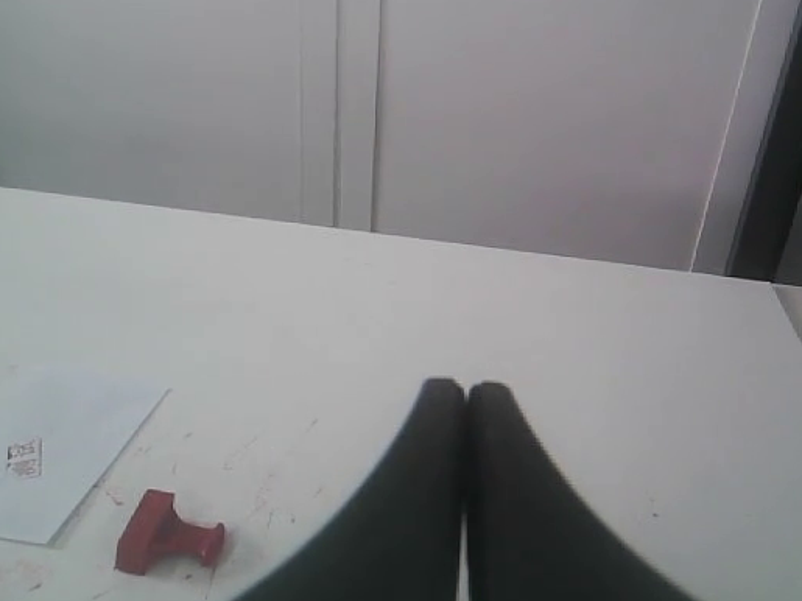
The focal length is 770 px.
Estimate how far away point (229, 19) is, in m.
1.12
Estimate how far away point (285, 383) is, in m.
0.60
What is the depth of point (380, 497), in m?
0.08
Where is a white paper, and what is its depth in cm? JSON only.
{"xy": [49, 470], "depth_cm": 50.3}
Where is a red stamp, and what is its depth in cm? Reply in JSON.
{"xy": [165, 534], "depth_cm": 44.8}
